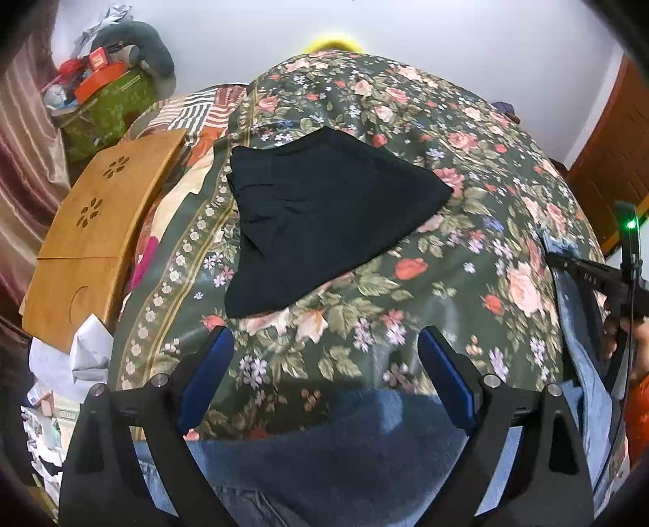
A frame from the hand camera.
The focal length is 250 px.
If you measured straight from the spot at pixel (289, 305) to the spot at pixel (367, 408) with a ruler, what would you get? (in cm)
~12.2 centimetres
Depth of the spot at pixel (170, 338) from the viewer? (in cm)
~18.8 centimetres
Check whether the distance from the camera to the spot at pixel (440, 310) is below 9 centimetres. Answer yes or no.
No
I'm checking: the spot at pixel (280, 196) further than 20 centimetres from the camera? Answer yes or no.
Yes
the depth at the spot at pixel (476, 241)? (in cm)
~18.8 centimetres
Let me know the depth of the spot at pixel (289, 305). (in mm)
~216 millimetres
